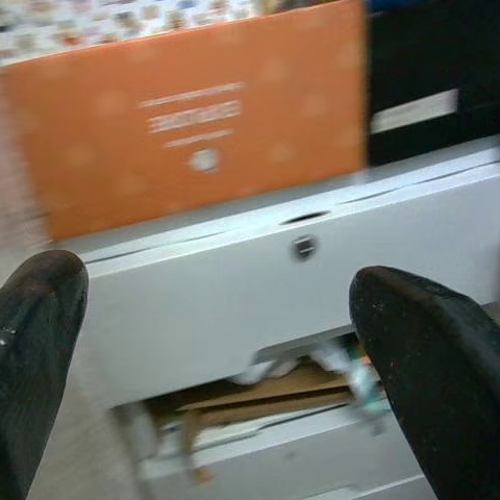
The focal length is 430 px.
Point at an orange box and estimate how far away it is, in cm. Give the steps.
Pixel: (141, 129)
Edge pixels: (24, 154), (363, 80)
Size in pixels = √((363 − 24)² + (154 − 80)²) = 347 px
Real size ≈ 26.8 cm
Distance from the camera = focal length × real size / size in pixels = 430 × 26.8 / 347 = 33.2 cm
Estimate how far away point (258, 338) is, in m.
0.423
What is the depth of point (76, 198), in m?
0.339
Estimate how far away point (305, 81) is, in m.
0.328
